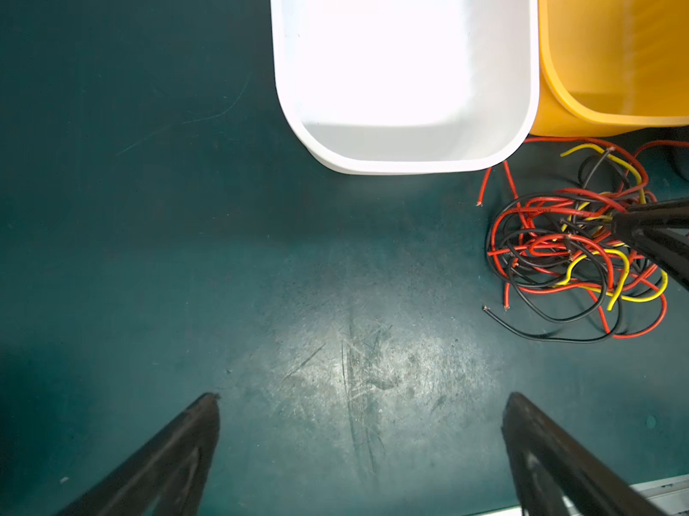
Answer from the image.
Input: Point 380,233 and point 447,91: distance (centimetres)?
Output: Roughly 12.5 cm
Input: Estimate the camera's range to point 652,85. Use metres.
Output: Roughly 0.235 m
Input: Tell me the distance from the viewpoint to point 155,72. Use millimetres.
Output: Roughly 211 mm
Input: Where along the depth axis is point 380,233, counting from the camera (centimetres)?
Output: Roughly 23.5 cm
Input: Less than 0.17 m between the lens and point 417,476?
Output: No
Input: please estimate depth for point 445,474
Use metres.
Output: Roughly 0.251 m
